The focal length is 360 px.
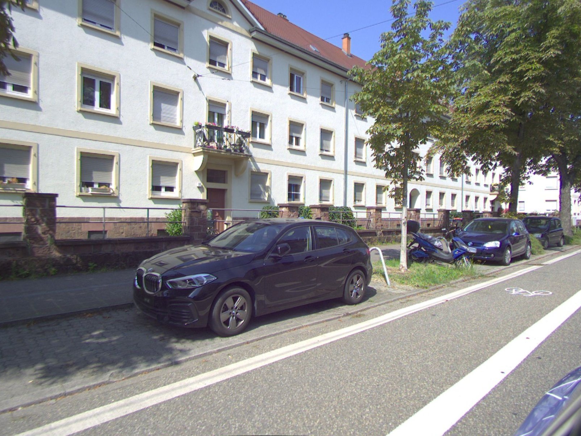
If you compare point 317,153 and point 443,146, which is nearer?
point 443,146

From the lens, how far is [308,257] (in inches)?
217

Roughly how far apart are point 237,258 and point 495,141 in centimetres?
1396

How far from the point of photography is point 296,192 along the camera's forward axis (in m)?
21.4

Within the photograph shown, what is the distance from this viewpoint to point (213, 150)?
15867 millimetres

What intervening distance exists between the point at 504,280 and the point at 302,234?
5.97 meters

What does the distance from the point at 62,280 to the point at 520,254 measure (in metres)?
15.7

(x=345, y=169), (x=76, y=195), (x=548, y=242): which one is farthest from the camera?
(x=345, y=169)

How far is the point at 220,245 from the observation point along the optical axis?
5288mm

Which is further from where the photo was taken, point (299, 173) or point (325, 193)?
point (325, 193)

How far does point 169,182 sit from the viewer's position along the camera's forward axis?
50.7ft

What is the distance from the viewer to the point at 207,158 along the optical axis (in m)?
16.6

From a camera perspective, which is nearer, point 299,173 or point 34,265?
point 34,265

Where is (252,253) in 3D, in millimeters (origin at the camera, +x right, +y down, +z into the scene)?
(-517, 458, 4853)

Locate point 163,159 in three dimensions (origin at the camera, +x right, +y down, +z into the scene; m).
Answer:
(-5.45, -2.41, 15.11)

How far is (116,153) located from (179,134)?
2.94 meters

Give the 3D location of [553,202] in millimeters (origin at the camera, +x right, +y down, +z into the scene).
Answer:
(34131, -1975, 49264)

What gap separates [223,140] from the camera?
53.5 ft

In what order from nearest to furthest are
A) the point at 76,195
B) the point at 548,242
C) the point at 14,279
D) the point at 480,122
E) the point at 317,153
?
the point at 14,279 < the point at 76,195 < the point at 480,122 < the point at 548,242 < the point at 317,153

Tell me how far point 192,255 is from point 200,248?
1.10ft

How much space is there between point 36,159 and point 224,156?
25.5 ft

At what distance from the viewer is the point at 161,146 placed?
1496 centimetres

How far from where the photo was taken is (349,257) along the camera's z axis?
617 centimetres
